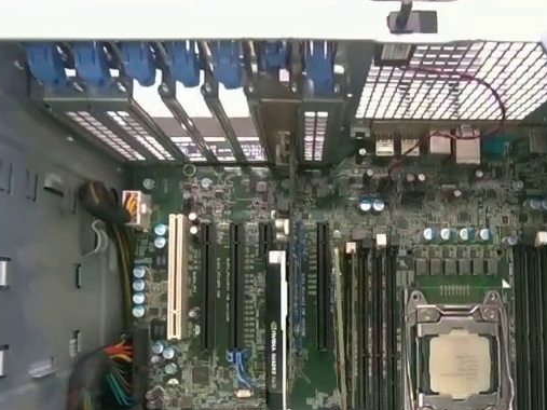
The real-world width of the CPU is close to 4 cm.
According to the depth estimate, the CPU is 30 cm from the camera.
